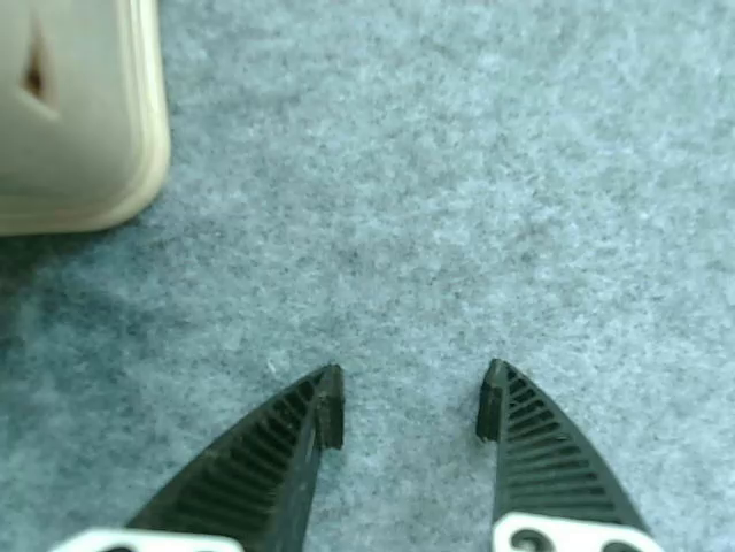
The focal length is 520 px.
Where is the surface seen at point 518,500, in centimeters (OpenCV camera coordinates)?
(2.1, 3.5, 8.1)

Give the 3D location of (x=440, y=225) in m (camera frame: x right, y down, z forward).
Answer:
(0.014, -0.013, 0.134)

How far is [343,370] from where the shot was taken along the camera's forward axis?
0.130 metres

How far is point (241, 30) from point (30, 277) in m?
0.079

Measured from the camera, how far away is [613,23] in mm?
140

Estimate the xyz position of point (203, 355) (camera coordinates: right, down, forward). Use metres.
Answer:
(-0.043, 0.019, 0.124)

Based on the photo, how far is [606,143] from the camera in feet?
0.456

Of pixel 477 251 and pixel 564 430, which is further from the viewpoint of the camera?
pixel 477 251

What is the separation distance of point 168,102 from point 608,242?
0.391ft

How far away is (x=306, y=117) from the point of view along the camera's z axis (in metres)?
0.133

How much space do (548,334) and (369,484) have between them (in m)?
0.060

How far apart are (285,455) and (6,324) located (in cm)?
7.8

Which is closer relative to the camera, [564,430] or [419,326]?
[564,430]

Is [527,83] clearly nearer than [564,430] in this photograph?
No

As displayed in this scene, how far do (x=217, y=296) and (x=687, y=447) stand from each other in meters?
0.127

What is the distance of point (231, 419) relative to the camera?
0.407 ft

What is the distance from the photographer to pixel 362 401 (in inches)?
5.14

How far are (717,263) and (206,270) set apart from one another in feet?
0.439

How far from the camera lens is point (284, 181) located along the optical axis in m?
0.131

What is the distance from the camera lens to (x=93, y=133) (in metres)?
0.109

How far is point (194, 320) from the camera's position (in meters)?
0.124
